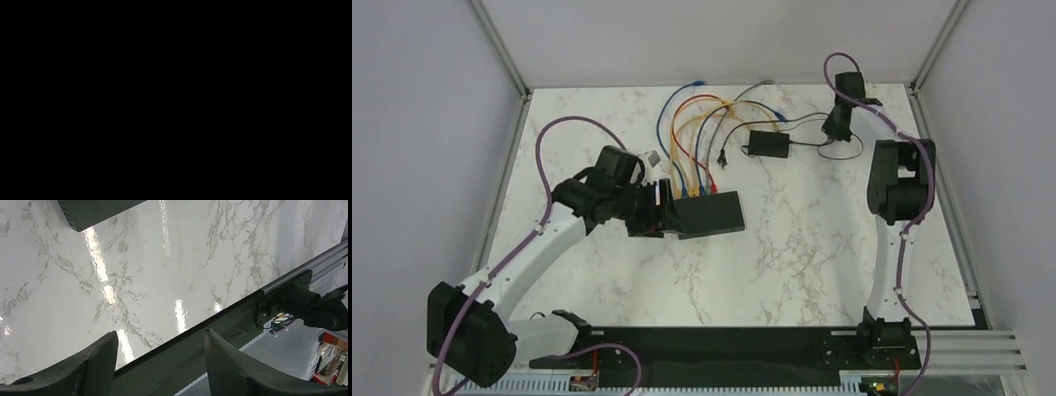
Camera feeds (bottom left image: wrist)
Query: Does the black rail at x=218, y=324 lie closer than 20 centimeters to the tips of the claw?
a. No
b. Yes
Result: a.
